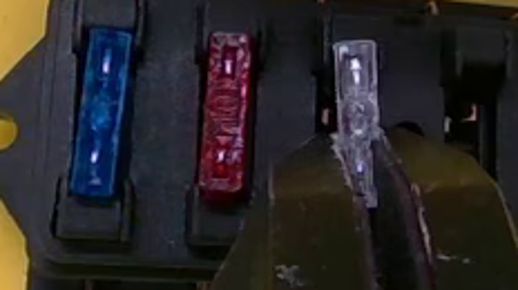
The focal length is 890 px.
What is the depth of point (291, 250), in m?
0.070
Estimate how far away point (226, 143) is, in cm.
11.3
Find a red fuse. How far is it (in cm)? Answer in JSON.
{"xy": [226, 114], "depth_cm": 11.4}
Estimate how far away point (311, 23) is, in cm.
11.9
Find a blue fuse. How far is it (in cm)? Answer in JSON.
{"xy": [97, 114], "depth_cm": 11.2}
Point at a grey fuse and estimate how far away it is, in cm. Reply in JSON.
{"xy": [353, 88], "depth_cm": 10.8}
